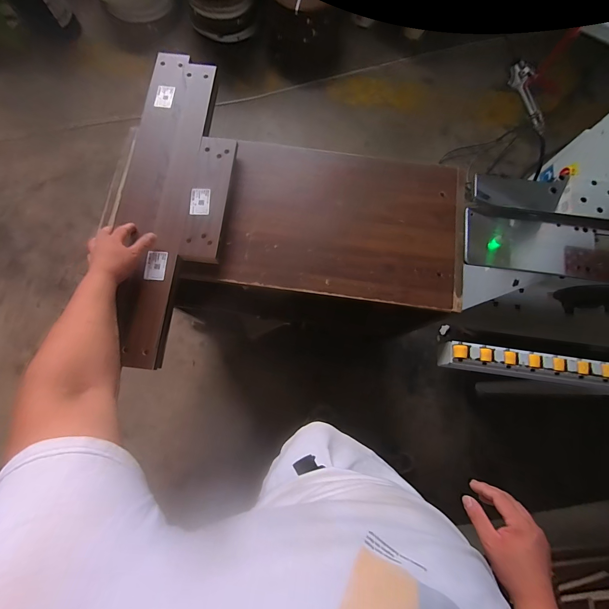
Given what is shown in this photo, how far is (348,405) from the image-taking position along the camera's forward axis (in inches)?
50.66

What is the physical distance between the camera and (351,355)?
130.5 centimetres

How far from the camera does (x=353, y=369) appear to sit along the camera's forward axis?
130.1 cm

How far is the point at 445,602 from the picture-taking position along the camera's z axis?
0.779 ft

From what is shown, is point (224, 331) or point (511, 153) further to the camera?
point (511, 153)

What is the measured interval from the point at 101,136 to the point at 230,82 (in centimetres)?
75.7

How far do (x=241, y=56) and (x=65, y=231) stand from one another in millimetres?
1373

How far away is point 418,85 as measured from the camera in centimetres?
157.1

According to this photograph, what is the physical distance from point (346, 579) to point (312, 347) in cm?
112.4

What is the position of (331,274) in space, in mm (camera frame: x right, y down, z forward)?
(57, -63, 648)

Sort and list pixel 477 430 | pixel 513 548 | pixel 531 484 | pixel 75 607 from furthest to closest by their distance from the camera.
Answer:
pixel 477 430
pixel 531 484
pixel 513 548
pixel 75 607

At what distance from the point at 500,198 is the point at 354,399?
930 mm

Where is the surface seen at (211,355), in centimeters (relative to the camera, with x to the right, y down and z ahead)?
(-42.8, 23.6, 140.9)

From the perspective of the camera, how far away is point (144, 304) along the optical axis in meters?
0.602

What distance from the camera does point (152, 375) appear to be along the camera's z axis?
56.16 inches

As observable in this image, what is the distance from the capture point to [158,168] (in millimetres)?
662

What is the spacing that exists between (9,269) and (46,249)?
22.7 cm

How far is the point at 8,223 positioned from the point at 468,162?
93.22 inches

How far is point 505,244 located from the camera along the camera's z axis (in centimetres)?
145.2

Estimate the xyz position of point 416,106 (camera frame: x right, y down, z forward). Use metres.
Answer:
(0.570, -1.014, 1.570)

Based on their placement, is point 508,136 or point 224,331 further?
point 508,136

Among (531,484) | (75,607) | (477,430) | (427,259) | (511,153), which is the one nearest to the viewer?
(75,607)
